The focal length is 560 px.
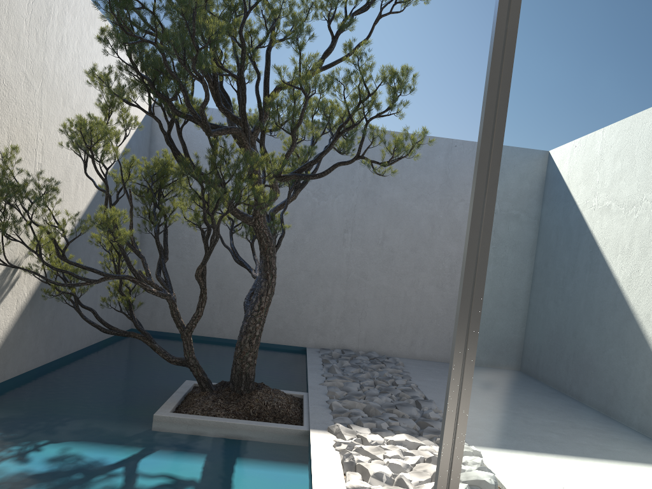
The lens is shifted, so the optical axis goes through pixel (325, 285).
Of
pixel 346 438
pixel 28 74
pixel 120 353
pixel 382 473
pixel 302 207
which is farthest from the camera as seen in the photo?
pixel 302 207

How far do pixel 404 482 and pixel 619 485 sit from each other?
1.84 meters

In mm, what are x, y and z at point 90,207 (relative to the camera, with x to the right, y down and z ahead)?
(-2147, -705, 5126)

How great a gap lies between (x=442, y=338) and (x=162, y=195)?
13.1 feet

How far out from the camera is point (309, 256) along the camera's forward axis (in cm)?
690

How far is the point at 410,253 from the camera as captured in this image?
22.8 ft

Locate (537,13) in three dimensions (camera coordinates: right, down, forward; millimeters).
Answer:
(392, -505, 1045)

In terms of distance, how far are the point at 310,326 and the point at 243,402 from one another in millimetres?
3126

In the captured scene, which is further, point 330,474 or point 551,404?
point 330,474

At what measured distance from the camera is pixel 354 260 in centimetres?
693

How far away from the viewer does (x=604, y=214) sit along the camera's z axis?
107cm

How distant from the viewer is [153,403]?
13.1ft

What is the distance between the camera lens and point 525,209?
106cm

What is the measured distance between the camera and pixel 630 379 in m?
1.09

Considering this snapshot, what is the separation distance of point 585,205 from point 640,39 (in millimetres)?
326

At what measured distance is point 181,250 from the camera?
22.4 feet

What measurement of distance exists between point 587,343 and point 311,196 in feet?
19.5

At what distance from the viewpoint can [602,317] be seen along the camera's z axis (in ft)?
3.54

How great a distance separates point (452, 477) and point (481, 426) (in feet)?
0.36

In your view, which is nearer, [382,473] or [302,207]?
[382,473]

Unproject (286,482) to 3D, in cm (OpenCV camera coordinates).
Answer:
(-20, 100, 287)

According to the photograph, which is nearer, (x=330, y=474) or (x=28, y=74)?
(x=330, y=474)

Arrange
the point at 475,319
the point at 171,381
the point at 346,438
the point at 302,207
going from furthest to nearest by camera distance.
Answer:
the point at 302,207
the point at 171,381
the point at 346,438
the point at 475,319
